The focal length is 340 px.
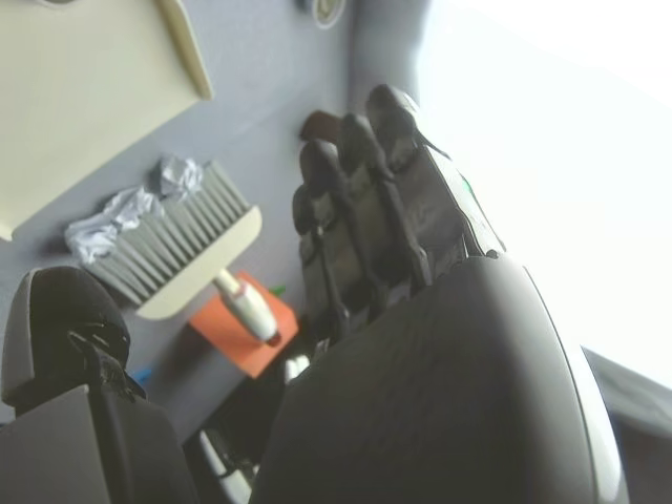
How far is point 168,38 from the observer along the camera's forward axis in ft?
0.78

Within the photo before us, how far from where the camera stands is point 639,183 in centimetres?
38.7

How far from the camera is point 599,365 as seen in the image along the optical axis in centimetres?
62.8

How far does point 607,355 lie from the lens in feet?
2.00

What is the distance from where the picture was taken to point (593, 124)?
0.37 m

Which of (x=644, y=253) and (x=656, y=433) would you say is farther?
(x=656, y=433)

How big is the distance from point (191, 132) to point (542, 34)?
343 mm

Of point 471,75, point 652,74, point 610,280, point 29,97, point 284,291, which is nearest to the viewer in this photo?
point 29,97

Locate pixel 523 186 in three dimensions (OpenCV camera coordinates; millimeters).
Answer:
(221, -111, 466)

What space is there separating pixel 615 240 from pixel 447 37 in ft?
1.10

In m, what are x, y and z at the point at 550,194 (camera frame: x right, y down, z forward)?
(0.253, -0.097, 0.457)

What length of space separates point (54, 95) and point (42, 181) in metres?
0.06

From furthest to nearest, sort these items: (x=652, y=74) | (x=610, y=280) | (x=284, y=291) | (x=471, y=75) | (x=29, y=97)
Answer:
(x=284, y=291)
(x=610, y=280)
(x=471, y=75)
(x=652, y=74)
(x=29, y=97)

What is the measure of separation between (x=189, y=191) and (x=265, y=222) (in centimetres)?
17.8

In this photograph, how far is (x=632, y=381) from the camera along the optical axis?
1.989 ft

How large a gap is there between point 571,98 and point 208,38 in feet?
1.16

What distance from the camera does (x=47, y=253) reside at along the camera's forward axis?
0.836ft

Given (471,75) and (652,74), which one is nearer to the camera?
(652,74)

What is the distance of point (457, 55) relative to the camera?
381 millimetres

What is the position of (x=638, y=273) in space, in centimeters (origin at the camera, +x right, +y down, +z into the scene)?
(38.4, 0.7, 47.1)

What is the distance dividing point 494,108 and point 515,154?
67mm

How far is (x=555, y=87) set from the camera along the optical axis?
0.36 metres

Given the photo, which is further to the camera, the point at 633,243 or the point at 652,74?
the point at 633,243
